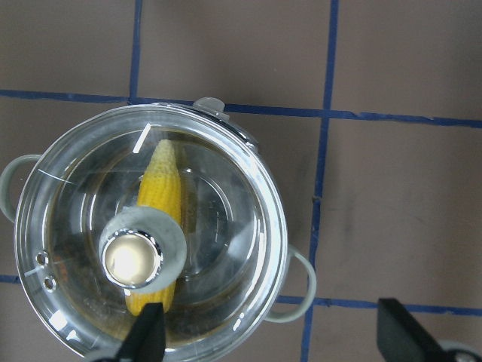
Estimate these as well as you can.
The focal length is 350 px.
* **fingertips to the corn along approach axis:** 19.5 centimeters.
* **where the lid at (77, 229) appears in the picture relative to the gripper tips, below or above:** Above.
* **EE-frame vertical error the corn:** Up 2.7 centimeters.
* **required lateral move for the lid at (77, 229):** Left.
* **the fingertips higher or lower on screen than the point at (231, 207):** Lower.
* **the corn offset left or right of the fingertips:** Left 9.5 centimeters.
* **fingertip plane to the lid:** 20.3 centimeters.
